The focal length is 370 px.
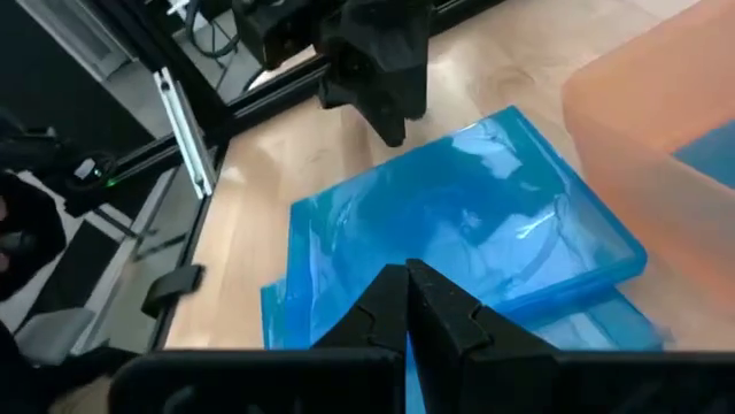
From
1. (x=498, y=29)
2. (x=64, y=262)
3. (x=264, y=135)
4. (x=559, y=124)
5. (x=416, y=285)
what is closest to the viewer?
(x=416, y=285)

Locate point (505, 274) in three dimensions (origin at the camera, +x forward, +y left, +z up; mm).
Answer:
(176, -64, -31)

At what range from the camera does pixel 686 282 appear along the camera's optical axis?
15.5 cm

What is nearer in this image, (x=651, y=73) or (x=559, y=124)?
(x=651, y=73)

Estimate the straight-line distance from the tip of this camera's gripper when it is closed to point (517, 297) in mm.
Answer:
82

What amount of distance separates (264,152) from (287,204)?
4.48 inches

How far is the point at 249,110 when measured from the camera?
46.9 centimetres

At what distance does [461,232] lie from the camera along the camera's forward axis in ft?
0.667

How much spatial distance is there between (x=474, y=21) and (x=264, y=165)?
0.891ft

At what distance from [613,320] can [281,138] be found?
35.4 centimetres

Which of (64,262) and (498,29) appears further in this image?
(64,262)

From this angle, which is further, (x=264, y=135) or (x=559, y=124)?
(x=264, y=135)

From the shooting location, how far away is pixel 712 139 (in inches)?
7.37

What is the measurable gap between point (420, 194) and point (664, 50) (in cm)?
13.8

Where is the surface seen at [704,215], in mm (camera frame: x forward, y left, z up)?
(131, -118, -2)

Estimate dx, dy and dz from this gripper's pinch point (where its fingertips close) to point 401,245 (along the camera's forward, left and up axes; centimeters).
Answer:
(10.7, -0.7, -0.2)

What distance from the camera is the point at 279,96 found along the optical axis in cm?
45.9

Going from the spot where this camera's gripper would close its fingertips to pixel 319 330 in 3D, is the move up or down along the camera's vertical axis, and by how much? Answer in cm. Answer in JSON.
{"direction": "down", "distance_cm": 4.7}

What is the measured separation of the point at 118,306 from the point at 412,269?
89.86 inches

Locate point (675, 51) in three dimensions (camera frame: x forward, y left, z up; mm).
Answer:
(169, -140, 72)

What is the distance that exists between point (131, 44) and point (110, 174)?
0.694 ft

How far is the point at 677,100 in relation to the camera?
0.183 m

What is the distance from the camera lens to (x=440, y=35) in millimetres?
413

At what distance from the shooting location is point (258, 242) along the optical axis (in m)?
0.307

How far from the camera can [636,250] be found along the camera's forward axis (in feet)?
0.511

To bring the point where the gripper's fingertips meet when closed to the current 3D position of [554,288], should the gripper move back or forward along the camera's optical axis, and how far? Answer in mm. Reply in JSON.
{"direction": "forward", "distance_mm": 53}

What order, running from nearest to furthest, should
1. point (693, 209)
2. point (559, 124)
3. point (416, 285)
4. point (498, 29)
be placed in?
point (416, 285)
point (693, 209)
point (559, 124)
point (498, 29)
